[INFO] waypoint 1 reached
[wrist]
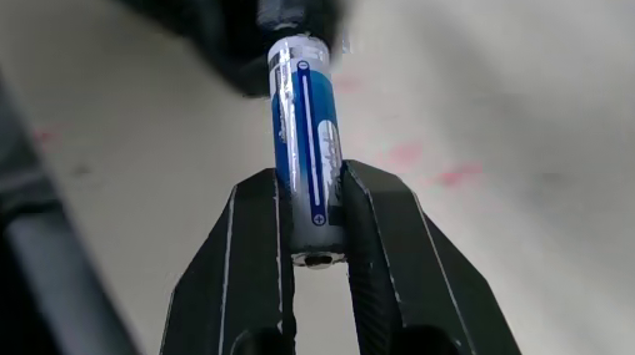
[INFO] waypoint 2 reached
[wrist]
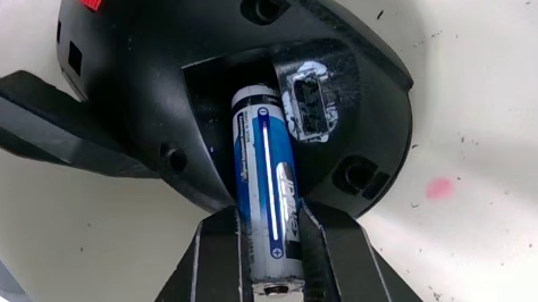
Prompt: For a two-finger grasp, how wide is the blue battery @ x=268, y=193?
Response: 1.3 cm

